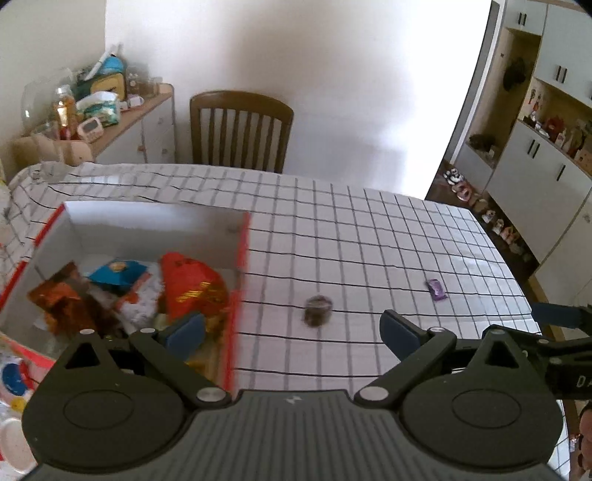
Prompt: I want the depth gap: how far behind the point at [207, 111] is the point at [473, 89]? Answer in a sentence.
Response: From the camera, the point at [473, 89] is more distant than the point at [207, 111] by 102 centimeters.

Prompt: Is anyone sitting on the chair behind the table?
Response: No, the chair behind the table is empty.

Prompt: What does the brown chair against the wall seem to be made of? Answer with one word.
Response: Wood

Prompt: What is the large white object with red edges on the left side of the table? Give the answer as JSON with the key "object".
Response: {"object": "box"}

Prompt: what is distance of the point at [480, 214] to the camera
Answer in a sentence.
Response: Along the camera's viewing axis, the point at [480, 214] is 206 centimeters out.

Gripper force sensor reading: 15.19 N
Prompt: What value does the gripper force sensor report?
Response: The gripper force sensor reports 15.19 N.

